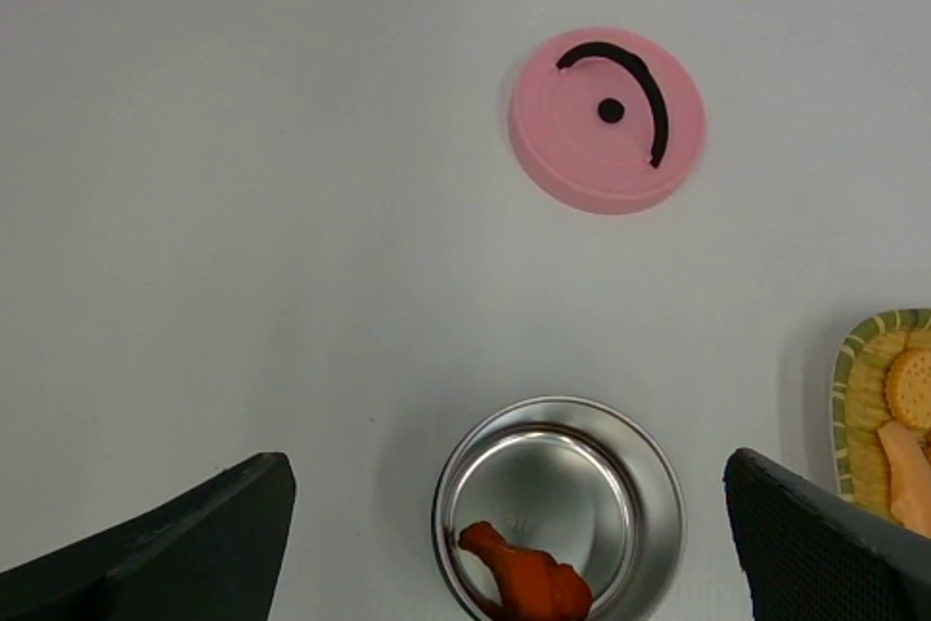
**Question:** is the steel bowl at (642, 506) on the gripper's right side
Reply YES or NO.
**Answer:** YES

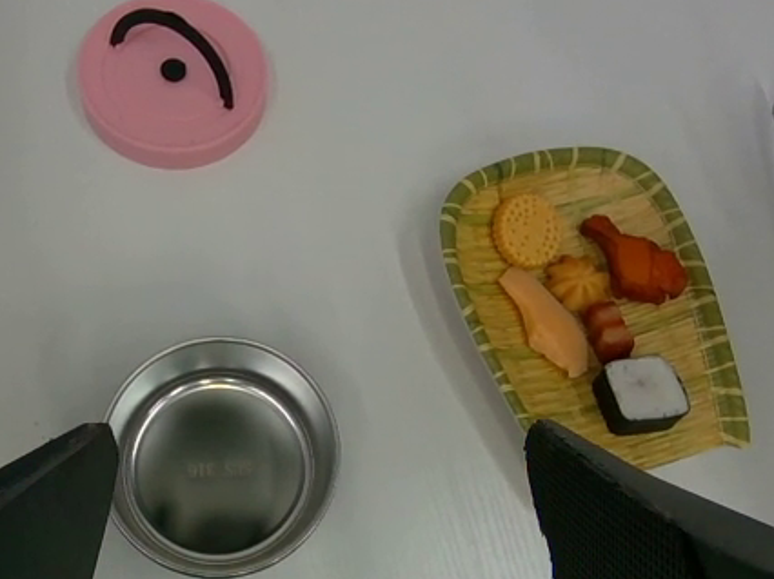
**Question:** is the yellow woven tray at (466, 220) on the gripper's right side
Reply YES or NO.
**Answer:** YES

